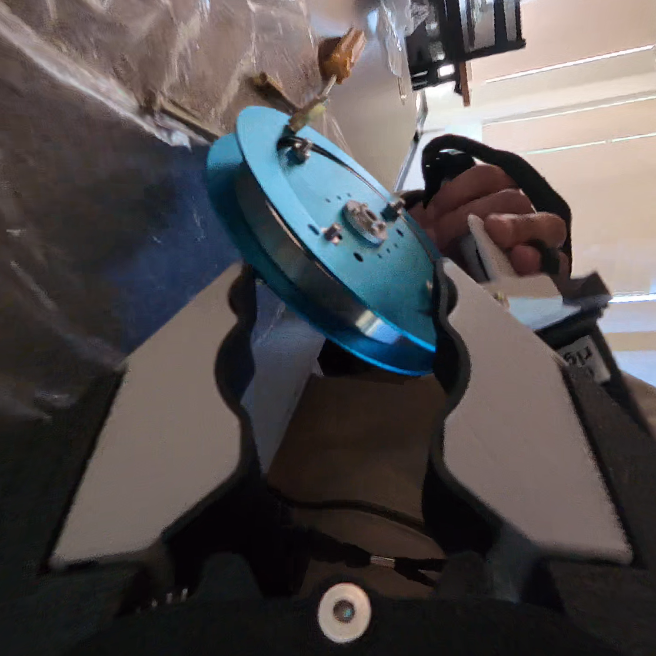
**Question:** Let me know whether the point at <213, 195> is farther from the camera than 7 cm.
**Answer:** Yes

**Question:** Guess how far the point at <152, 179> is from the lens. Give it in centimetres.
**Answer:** Roughly 14.5 cm.

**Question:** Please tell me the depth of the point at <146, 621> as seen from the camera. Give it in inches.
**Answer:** Looks like 2.1 in.

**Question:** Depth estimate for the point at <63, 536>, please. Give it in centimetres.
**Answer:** 6.6 cm.

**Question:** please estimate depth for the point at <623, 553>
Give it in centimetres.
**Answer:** About 6.1 cm.

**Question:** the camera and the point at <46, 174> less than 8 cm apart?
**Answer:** No

